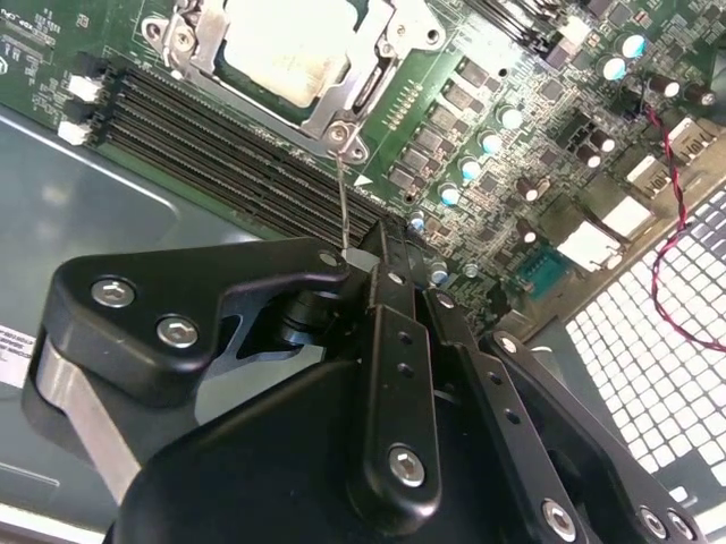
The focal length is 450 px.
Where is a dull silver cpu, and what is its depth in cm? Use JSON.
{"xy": [294, 44], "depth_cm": 17.0}
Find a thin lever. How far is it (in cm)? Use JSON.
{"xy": [345, 215], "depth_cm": 21.0}
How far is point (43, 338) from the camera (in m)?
0.071
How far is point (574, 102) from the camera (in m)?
0.186
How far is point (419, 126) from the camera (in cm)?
19.3
